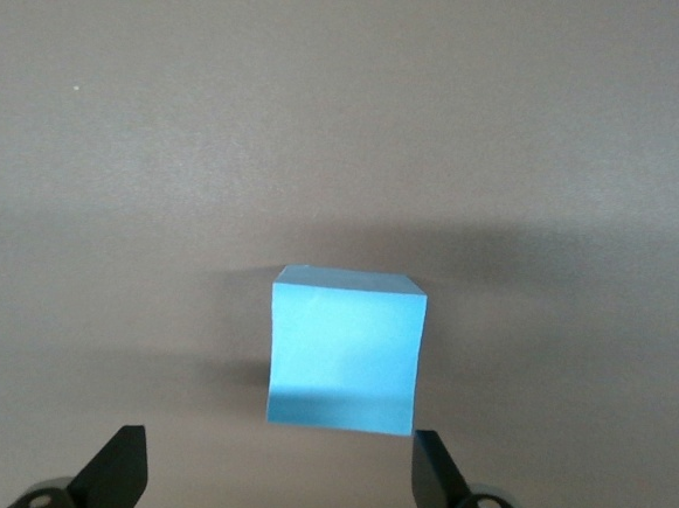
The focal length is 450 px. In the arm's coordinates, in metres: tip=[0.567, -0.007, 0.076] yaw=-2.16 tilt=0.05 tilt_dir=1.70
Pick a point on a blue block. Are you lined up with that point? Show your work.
Blue block: at (347, 326)
Going straight down, the gripper lands at: (295, 383)
Gap right in the picture ≈ 0.025 m
Gap up in the picture ≈ 0.045 m
Picture right, in the arm's axes = (cos(yaw), sin(yaw)) = (cos(-2.16), sin(-2.16)) = (-0.556, -0.831)
Picture up, in the arm's axes = (-sin(yaw), cos(yaw)) = (0.831, -0.556)
Move = gap right × picture right + gap up × picture up = 0.025 × (-0.556, -0.831) + 0.045 × (0.831, -0.556) = (0.023, -0.046) m
Target = tip + move = (0.567, -0.007) + (0.023, -0.046) = (0.590, -0.053) m
Length of the move = √(0.023² + (-0.046)²) = 0.051 m
Lined up (within 0.02 m)? 0.051 ≥ 0.02, so no
